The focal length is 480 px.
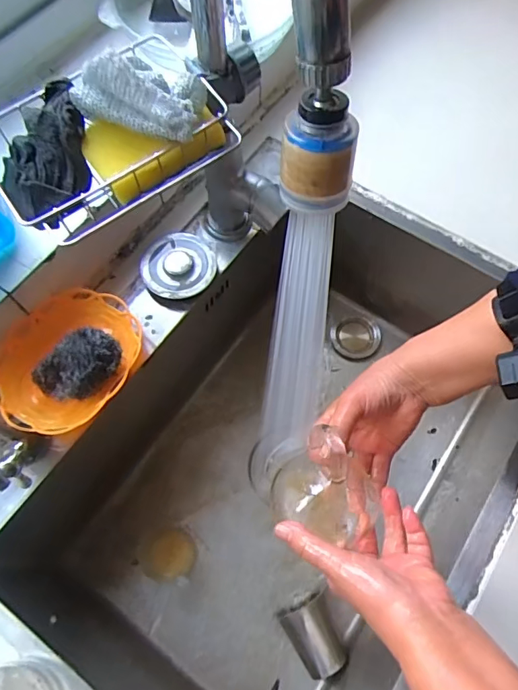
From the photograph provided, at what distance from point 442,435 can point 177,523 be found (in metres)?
0.383

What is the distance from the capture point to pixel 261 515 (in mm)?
643

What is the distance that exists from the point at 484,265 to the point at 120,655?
58.3cm

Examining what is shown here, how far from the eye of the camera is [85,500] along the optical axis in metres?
0.638

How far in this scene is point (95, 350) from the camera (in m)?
0.454

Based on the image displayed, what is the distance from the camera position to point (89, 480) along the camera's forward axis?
64.7 centimetres

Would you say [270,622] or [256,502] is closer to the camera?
[270,622]

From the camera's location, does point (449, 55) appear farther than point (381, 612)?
Yes

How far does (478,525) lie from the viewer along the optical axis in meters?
0.439

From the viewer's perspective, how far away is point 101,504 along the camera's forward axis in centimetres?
64.3

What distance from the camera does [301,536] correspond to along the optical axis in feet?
1.285

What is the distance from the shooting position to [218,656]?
0.575 meters

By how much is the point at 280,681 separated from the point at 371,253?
543 millimetres

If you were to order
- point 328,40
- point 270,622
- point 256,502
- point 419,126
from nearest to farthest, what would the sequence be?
point 328,40, point 270,622, point 256,502, point 419,126

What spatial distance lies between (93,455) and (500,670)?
519 millimetres

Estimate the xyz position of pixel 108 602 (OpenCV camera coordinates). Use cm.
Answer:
(-18.5, 31.8, 59.4)

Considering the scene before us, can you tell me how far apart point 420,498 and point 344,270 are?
33.6cm

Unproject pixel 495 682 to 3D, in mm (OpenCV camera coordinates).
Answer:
(146, 209, 298)

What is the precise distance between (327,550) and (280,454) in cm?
11.1

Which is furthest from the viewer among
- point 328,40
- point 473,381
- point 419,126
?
point 419,126

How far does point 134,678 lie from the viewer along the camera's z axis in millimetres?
476

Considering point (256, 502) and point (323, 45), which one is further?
point (256, 502)

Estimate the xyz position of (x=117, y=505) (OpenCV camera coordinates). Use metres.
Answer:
(-0.189, 0.215, 0.644)
